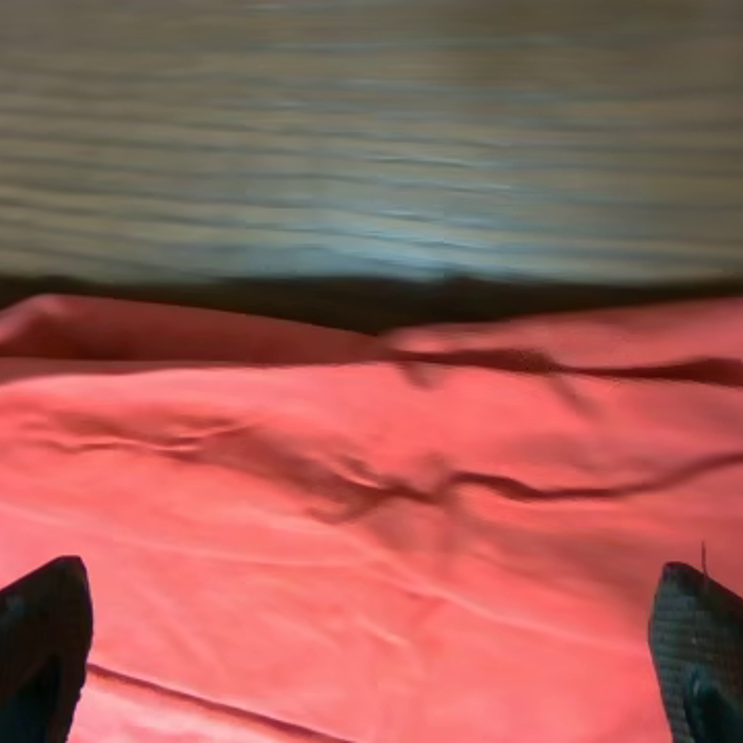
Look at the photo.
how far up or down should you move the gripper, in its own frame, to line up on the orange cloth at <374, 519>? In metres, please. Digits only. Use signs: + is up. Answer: -0.042
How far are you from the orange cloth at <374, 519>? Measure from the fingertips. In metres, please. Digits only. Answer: 0.087
